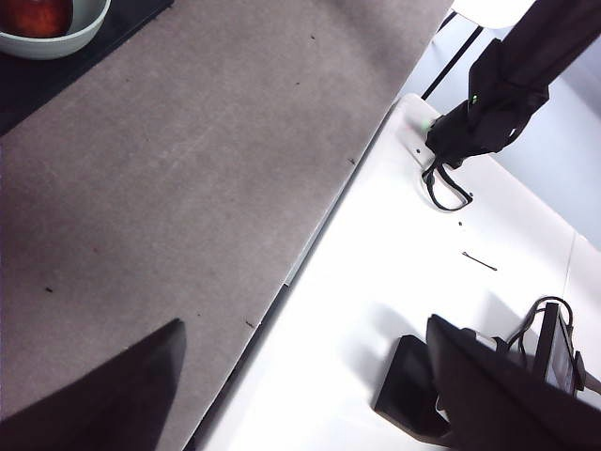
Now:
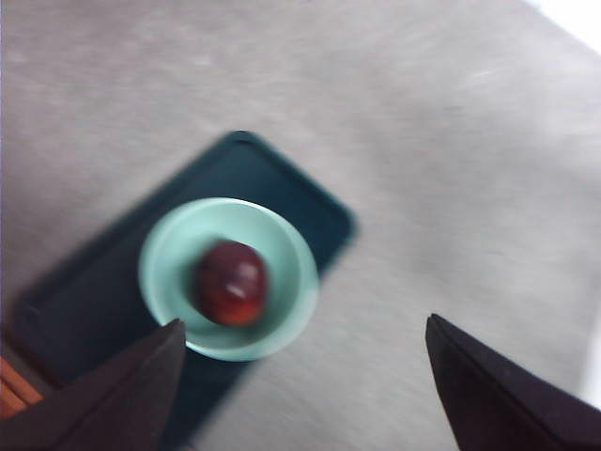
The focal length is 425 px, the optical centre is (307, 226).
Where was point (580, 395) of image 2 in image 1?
[370, 149]
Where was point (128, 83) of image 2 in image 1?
out of view
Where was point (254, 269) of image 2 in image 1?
out of view
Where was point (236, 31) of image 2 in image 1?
out of view
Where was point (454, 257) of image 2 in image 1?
[273, 34]
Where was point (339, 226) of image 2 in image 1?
out of view
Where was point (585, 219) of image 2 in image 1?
[396, 25]
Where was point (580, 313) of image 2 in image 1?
[380, 93]
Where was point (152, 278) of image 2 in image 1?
out of view
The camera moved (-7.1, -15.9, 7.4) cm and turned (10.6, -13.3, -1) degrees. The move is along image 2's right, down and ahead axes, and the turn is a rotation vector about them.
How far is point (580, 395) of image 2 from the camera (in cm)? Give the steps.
Same point in image 1: (370, 149)
Lens distortion: small
With the camera's turn undone = (370, 149) rotated by (-10.6, 13.3, 1) degrees = (475, 229)
Disparity in y = 229 - 395 = -166 px
Pixels from centre = 229 - 226 = 3 px
Depth = (focal length * move down - pixels from centre * move ahead) / disparity = (425 * (-15.9) - 3 * 7.4) / (-166) = (-6757.5 - 22.2) / (-166) = -6779.7 / (-166) = 40.8 cm
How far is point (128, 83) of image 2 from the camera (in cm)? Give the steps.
Same point in image 1: out of view, so can't triangulate
Estimated depth: about 43.6 cm
